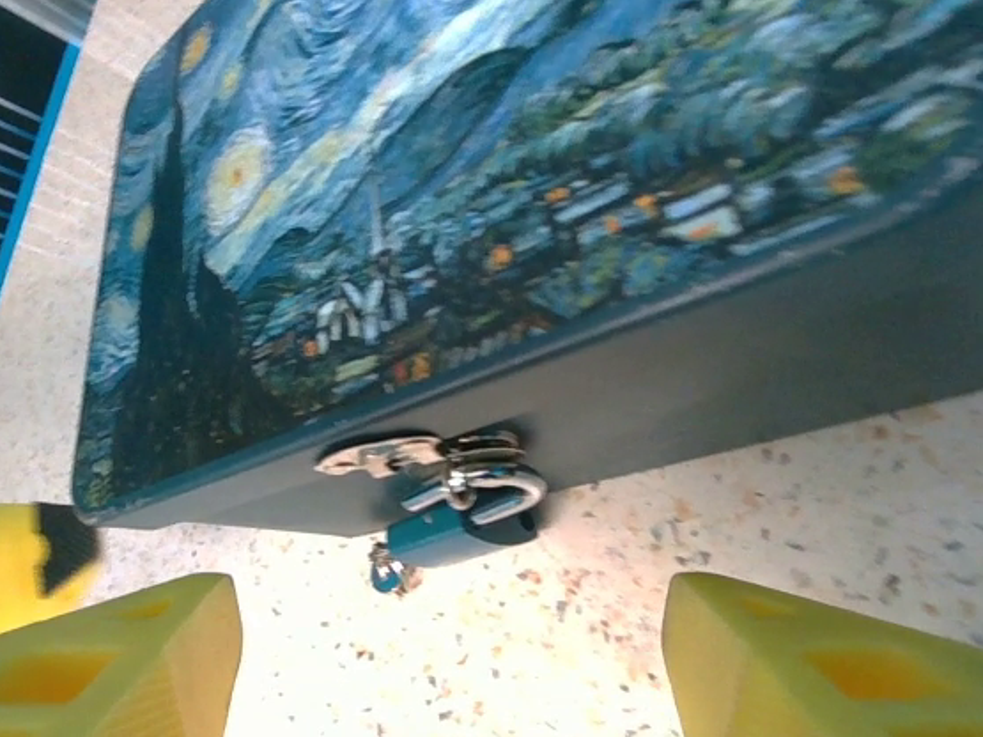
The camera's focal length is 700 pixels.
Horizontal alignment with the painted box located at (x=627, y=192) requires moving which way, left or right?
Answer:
right
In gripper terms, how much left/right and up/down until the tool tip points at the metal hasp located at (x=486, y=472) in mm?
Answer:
right by 6, then up by 4
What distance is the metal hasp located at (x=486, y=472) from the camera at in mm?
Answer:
114
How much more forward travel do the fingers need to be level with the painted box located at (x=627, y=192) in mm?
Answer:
7
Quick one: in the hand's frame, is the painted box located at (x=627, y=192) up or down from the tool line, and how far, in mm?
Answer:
up by 54
